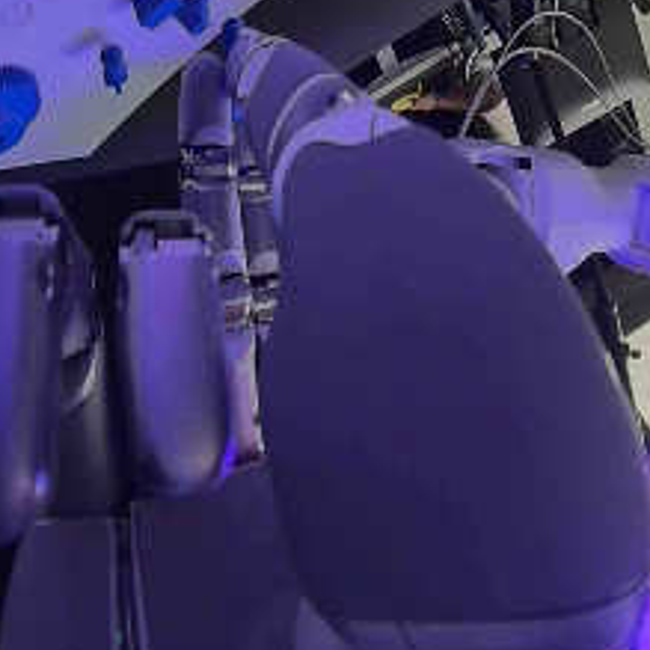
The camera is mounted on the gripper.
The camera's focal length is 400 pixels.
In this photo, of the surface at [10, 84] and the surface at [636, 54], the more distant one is the surface at [636, 54].
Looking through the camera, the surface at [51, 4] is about 13 centimeters away.
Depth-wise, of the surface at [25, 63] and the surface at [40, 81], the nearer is the surface at [25, 63].
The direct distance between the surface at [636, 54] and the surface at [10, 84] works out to 179 centimeters.
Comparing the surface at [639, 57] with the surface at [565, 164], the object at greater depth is the surface at [639, 57].
